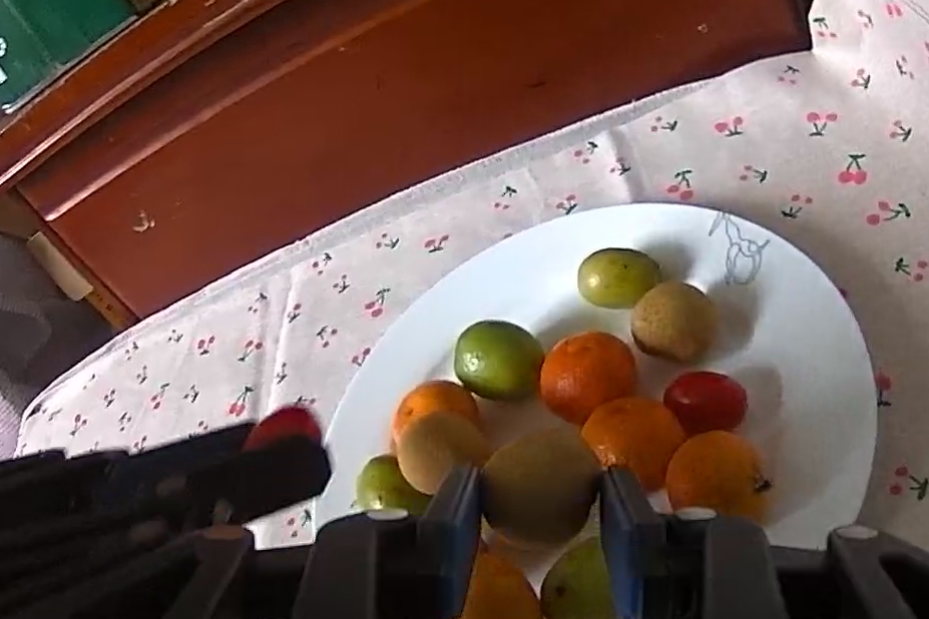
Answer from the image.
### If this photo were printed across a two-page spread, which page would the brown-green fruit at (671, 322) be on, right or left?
right

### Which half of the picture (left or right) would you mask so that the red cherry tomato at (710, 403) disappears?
right

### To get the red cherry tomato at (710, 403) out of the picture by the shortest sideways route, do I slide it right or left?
right

